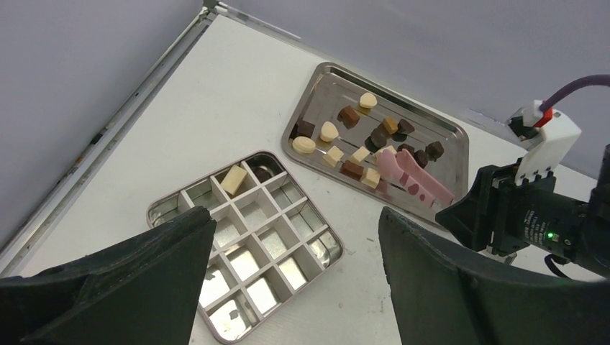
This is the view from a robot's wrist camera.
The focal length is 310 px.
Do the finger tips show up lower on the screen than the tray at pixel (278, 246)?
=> no
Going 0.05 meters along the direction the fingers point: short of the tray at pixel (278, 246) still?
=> yes
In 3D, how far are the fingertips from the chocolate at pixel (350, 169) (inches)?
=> 14.8 inches
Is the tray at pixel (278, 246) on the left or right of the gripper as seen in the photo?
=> left
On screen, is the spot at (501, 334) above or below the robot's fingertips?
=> below
